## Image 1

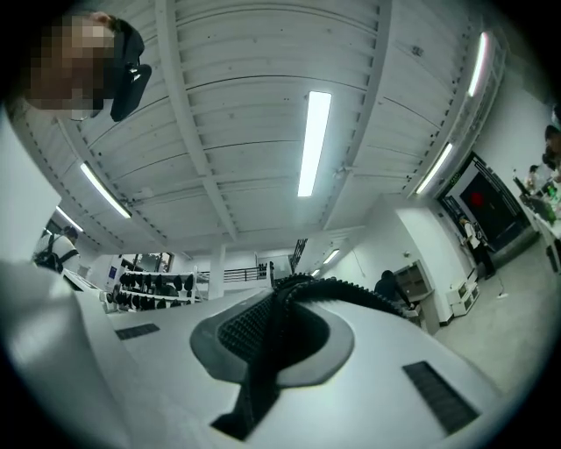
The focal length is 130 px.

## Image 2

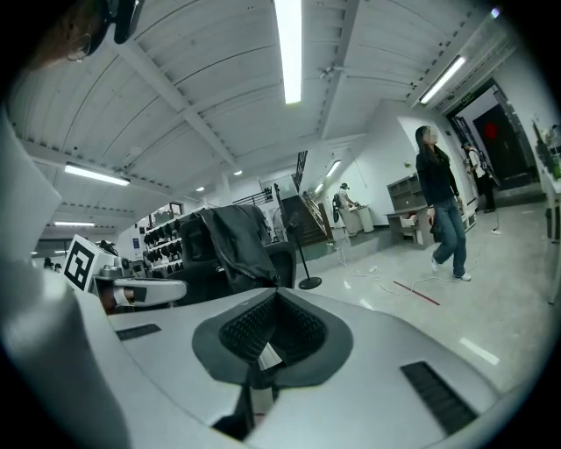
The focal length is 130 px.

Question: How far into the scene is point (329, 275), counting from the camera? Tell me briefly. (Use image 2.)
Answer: About 2.41 m.

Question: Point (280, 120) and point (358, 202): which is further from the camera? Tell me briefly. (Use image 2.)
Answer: The farther one is point (358, 202).

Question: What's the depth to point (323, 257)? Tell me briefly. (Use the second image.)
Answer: Its depth is about 2.79 m.

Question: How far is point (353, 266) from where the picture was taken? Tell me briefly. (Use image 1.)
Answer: Its depth is about 3.97 m.

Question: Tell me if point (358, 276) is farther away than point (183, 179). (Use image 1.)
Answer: yep

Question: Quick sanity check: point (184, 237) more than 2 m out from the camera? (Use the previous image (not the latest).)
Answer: yep

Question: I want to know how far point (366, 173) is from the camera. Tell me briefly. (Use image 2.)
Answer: Somewhere near 3.38 m.

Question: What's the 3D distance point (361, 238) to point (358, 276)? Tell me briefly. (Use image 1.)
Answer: Best guess: 1.29 m.

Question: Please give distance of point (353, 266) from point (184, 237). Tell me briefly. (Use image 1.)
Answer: 5.21 m

